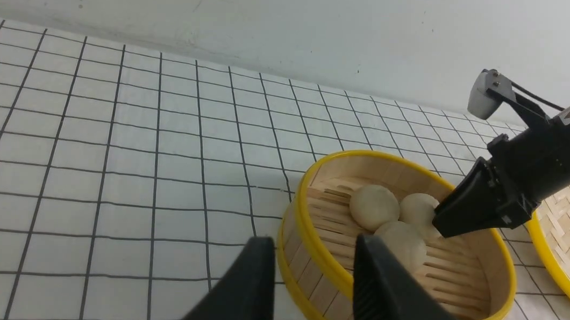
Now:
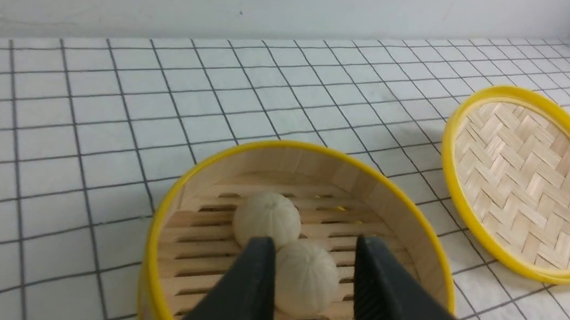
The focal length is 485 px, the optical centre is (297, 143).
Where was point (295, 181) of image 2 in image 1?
[394, 191]
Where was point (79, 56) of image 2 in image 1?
[241, 79]
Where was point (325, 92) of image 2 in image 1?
[417, 142]
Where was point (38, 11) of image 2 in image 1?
[220, 44]
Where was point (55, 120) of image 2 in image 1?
[225, 117]
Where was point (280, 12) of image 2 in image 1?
[389, 76]
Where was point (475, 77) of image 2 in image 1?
hidden
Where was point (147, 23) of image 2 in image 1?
[289, 66]
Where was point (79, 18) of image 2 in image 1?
[245, 54]
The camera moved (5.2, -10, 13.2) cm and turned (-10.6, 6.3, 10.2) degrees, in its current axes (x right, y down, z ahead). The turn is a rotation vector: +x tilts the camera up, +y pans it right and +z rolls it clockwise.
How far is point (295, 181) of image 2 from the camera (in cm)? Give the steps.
In image 1: (394, 191)
Lens distortion: small
Corrected for the turn = (394, 191) rotated by (10.6, -6.3, -10.2) degrees = (339, 88)
Disparity in y = 88 - 181 = -93 px
Pixels from centre = 88 - 143 = -55 px
Depth = (focal length · move down - pixels from centre · move ahead) / disparity = (485 · (-10) - (-55) · 13.2) / (-93) = (-4850 - (-726)) / (-93) = -4124 / (-93) = 44.3 cm
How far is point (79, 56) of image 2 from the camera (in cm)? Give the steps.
In image 1: (241, 79)
Lens distortion: small
Corrected for the turn = (241, 79) rotated by (10.6, -6.3, -10.2) degrees = (163, -1)
Disparity in x = 163 - 79 = 84 px
Pixels from centre = 163 - 297 = -134 px
Depth = (focal length · move right - pixels from centre · move ahead) / disparity = (485 · 5.2 - (-134) · 13.2) / 84 = (2522 - (-1768.8)) / 84 = 4290.8 / 84 = 51.1 cm
